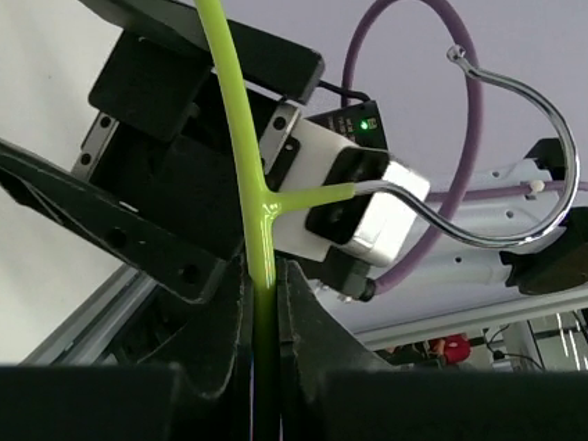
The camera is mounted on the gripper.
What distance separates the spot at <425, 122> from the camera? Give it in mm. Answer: 777mm
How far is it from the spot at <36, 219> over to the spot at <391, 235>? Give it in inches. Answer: 12.6in
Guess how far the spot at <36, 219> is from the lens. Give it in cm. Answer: 42.2cm
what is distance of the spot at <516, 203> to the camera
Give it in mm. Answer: 396mm
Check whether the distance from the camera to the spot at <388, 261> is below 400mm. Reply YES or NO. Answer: YES
